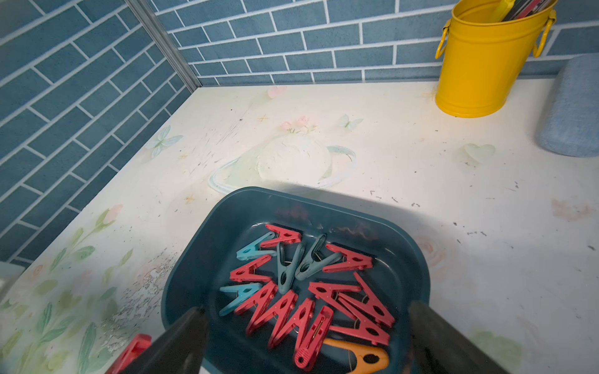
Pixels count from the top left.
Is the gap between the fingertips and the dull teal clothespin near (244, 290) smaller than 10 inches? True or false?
true

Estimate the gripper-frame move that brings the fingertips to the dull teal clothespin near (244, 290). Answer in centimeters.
left 7.3 centimeters, down 12.8 centimeters, forward 12.0 centimeters

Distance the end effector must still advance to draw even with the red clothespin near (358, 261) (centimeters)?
12.0 centimeters

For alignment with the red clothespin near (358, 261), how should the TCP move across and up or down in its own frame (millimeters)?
right 63 millimeters, down 83 millimeters

